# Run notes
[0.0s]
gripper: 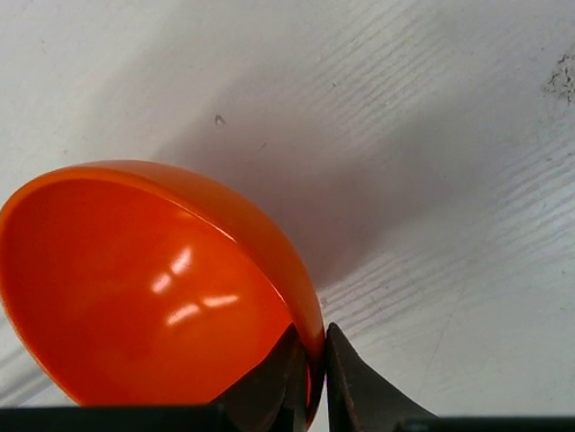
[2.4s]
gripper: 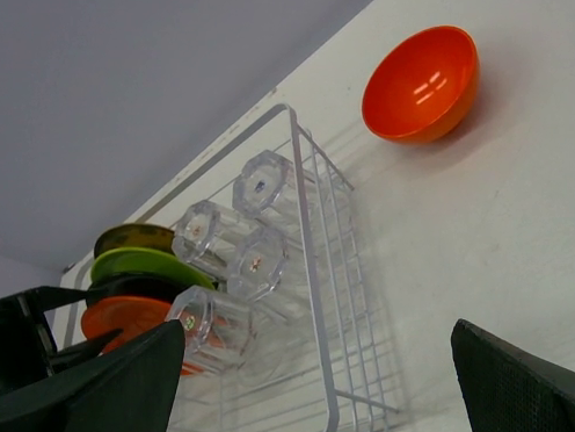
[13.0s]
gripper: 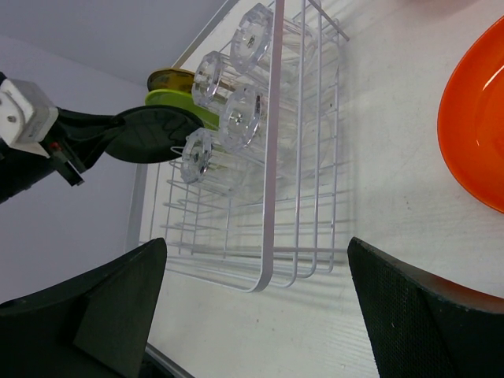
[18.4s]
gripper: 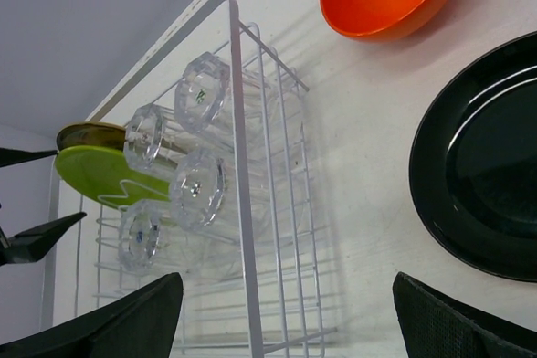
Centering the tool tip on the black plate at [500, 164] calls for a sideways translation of 5.5 in to the right.
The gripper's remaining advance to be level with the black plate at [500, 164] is 3.8 in.
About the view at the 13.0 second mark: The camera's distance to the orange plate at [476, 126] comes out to 8.6 in.
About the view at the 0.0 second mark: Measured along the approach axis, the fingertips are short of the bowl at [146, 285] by 1.0 in.
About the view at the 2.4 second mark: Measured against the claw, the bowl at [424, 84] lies right.
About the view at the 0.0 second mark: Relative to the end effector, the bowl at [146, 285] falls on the left.
